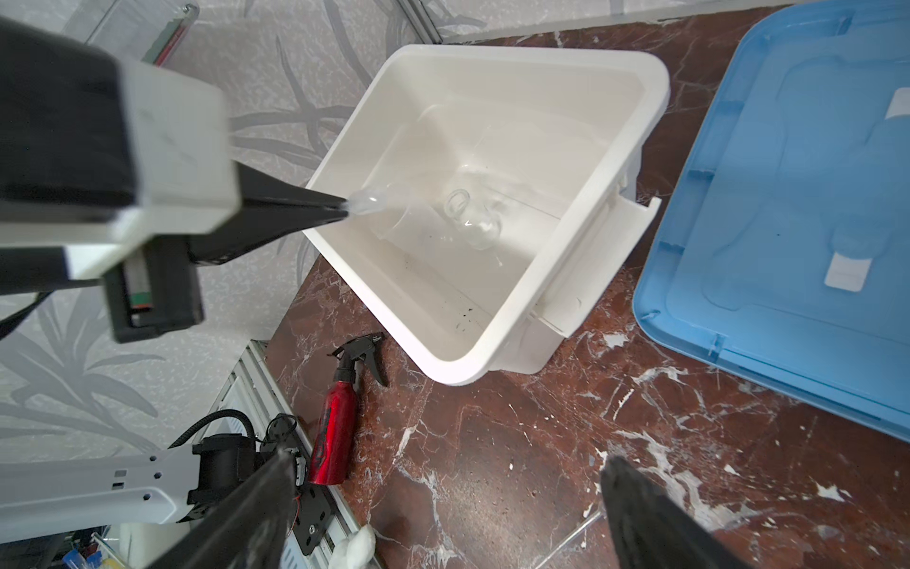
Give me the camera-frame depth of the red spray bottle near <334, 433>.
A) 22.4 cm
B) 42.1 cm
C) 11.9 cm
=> B
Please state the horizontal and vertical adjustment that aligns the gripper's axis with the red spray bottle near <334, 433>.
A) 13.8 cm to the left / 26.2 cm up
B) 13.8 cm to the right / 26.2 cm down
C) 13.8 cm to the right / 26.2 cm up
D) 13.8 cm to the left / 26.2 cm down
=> D
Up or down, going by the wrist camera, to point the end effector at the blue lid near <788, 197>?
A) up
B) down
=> A
